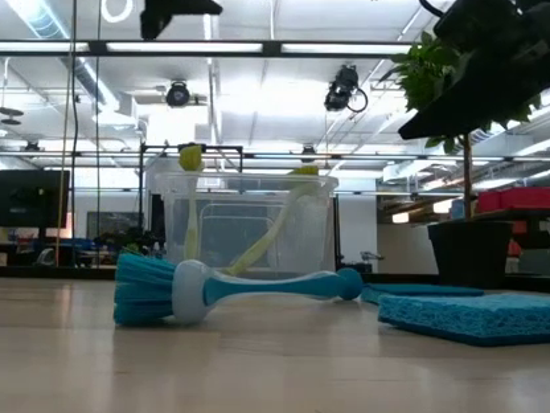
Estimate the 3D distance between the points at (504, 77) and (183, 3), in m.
0.336
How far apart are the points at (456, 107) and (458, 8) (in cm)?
8.7
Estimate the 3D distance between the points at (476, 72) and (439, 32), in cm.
7.9
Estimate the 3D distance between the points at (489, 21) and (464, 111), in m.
0.081
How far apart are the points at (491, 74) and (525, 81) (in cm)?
2.7
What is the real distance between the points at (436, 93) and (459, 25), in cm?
6.0
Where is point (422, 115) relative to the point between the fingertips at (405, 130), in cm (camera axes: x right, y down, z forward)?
0.9, -1.0, -1.4
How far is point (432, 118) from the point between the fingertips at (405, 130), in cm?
2.5
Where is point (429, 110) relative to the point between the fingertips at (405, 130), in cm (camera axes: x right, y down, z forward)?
1.4, -1.4, -1.6
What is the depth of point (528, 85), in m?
0.344
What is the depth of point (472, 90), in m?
0.367
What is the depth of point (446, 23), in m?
0.399
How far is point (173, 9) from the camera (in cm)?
49.8
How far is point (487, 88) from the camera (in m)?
0.358
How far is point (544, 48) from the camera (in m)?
0.300
